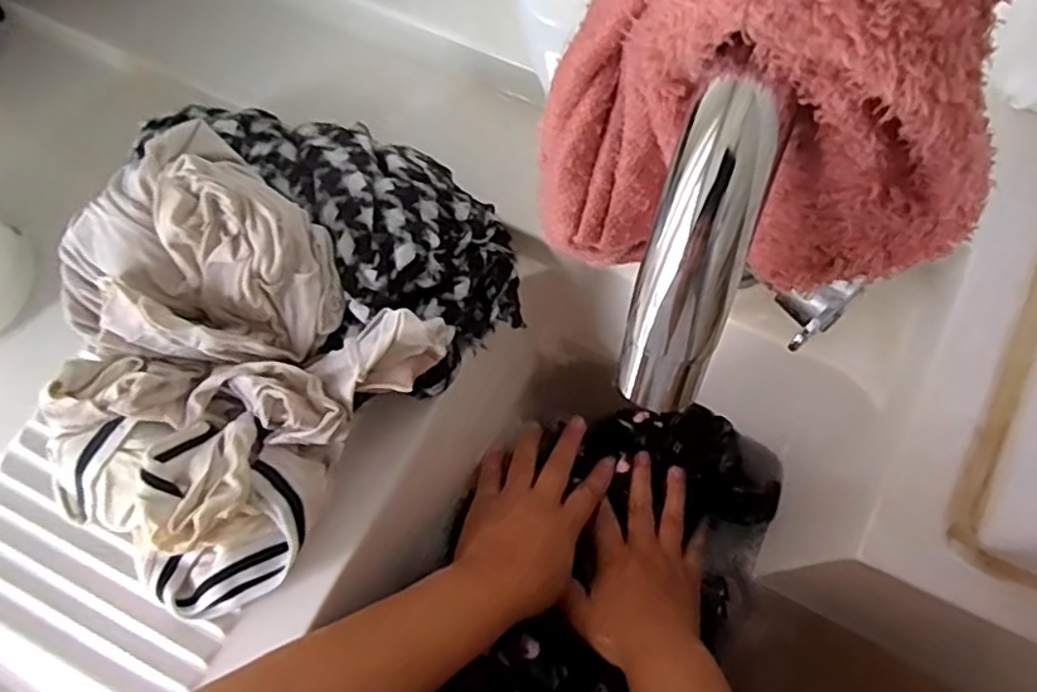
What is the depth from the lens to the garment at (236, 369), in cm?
37.6
